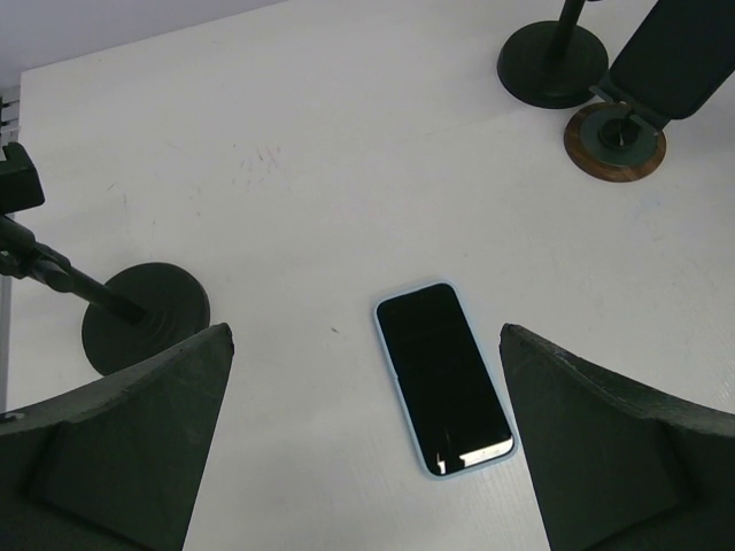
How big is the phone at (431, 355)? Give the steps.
True span ≈ 14.6 cm
Edge pixels: (407, 293), (475, 467)
Span in the image = √((475 - 407)² + (467 - 293)²) = 187 px
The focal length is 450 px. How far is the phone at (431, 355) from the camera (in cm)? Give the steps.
Depth = focal length · true span / span in the image = 450 · 14.6 / 187 = 35.1 cm
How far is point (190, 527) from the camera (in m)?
0.340
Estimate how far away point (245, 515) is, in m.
0.340
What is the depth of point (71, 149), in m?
0.490
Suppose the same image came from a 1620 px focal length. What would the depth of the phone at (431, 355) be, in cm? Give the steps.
Depth = focal length · true span / span in the image = 1620 · 14.6 / 187 = 126.5 cm
